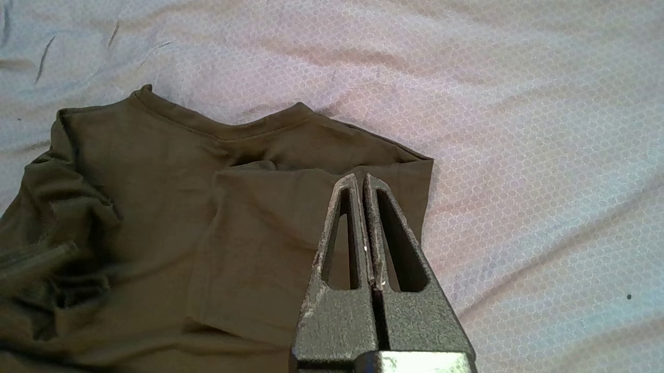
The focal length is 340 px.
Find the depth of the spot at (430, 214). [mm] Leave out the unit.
329
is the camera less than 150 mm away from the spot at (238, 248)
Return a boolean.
false
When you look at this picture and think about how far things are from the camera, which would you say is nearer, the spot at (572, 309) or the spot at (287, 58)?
spot at (572, 309)
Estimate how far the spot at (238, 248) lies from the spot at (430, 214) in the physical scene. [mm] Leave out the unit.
196
